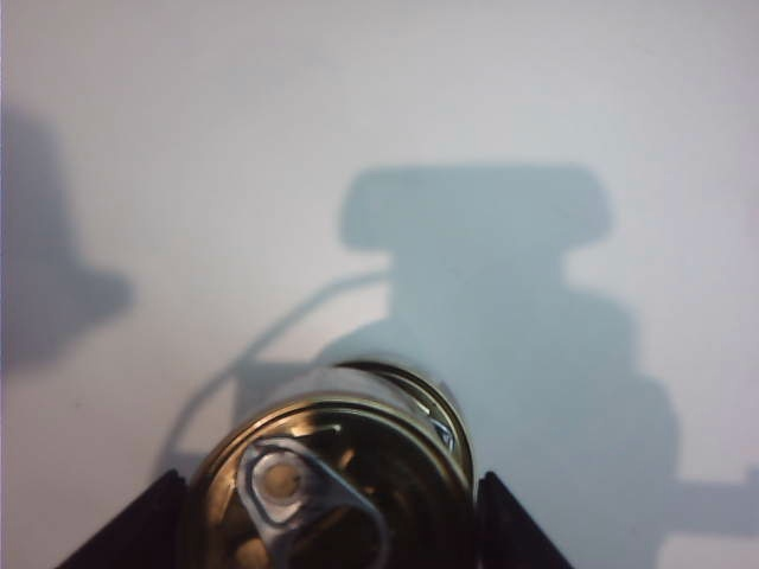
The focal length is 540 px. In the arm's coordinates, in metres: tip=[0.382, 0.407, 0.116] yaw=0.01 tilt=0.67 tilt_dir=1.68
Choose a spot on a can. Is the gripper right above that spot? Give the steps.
Can: at (346, 474)
Spot straight below the gripper: (335, 492)
Gap right in the picture ≈ 0.002 m
Gap up in the picture ≈ 0.003 m
Picture right, in the arm's axes = (cos(yaw), sin(yaw)) = (cos(0.01), sin(0.01)) = (1.000, 0.010)
Picture up, in the arm's axes = (-sin(yaw), cos(yaw)) = (-0.010, 1.000)
Move = gap right * picture right + gap up * picture up = 0.002 * (1.000, 0.010) + 0.003 * (-0.010, 1.000) = (0.002, 0.003) m
Goal = tip + move = (0.382, 0.407) + (0.002, 0.003) = (0.384, 0.410) m
Distance to move = sqrt(0.002^2 + 0.003^2) = 0.004 m
Lined up (within 0.02 m)? 0.004 < 0.02, so yes
